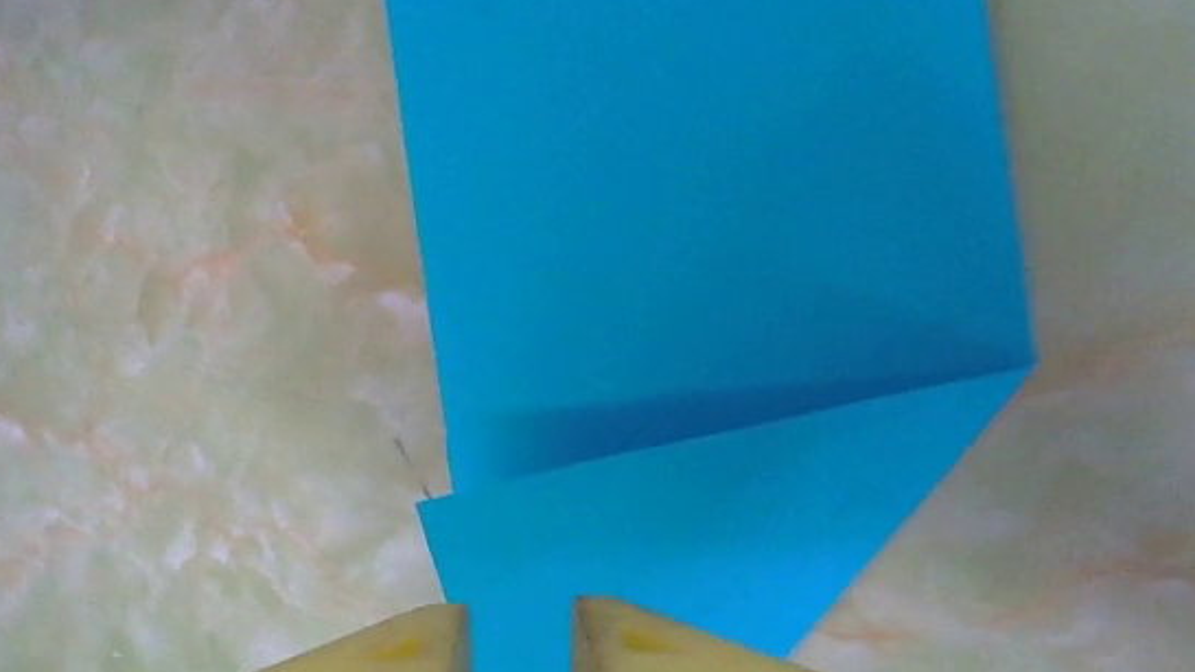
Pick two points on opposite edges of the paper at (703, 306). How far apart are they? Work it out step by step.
Physical size ~ 10.0 cm
Edges: (437, 342), (1021, 264)
Size in pixels = sqrt((1021 - 437)**2 + (342 - 264)**2) = 589 px
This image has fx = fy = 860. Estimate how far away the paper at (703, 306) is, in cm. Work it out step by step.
Distance from the camera = focal length * physical size / size in pixels = 860 * 10.0 / 589 = 14.6 cm
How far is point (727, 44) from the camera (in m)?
0.148
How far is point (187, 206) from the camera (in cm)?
22.9
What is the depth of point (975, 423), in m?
0.133
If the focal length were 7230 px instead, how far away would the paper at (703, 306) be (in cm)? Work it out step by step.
Distance from the camera = focal length * physical size / size in pixels = 7230 * 10.0 / 589 = 122.8 cm
